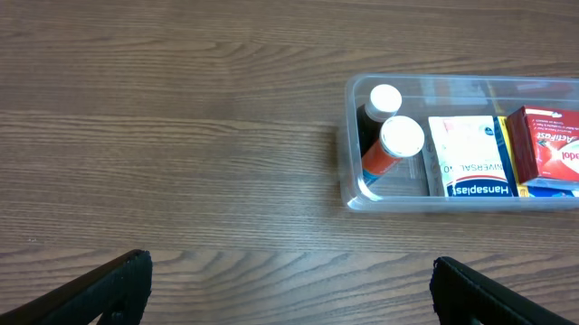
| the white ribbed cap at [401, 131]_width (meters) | 0.033 |
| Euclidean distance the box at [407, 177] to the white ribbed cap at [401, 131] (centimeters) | 15.6 |
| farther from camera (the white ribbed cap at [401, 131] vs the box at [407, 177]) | box |
